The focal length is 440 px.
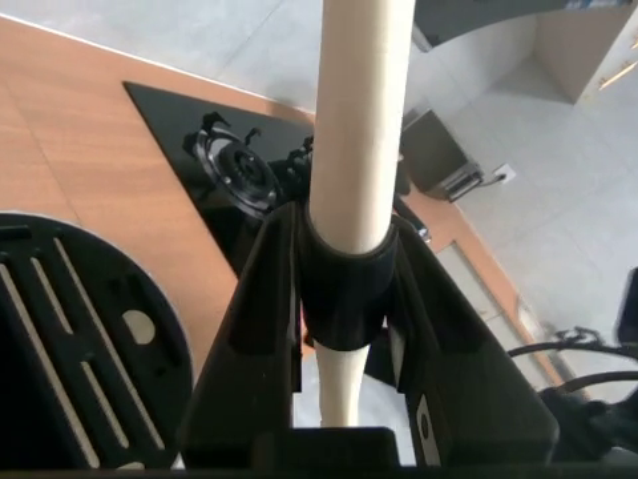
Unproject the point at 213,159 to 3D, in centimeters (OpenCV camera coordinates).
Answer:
(-16.9, -12.7, 68.7)

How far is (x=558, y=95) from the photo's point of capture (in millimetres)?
1972

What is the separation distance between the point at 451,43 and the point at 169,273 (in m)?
1.218

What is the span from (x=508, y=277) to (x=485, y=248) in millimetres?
177

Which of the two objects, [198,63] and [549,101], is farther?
[549,101]

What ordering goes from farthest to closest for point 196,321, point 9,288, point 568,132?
point 568,132 → point 196,321 → point 9,288

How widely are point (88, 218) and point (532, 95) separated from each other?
205.0 cm

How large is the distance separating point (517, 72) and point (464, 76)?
45.4 cm

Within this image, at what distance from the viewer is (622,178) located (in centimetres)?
193.6

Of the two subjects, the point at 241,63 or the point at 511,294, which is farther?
the point at 511,294

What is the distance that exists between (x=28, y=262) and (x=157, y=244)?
1.252 feet

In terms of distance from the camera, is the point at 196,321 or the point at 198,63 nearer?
the point at 196,321

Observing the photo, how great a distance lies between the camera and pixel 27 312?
0.582 feet

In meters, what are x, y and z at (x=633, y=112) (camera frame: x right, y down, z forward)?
(1.337, -0.541, 1.889)

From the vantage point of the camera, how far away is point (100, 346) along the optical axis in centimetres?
19.4

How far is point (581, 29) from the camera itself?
1.314 meters

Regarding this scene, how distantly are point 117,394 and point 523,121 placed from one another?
7.214 ft

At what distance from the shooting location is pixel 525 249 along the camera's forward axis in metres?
2.092

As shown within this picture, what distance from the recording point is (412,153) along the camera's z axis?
1.735m

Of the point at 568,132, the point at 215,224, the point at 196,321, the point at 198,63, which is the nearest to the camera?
the point at 196,321

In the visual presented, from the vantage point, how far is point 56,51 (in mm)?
588

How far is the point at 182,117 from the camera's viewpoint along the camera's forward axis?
2.468ft

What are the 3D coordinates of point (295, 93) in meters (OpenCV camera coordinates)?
(-0.061, -0.361, 1.085)
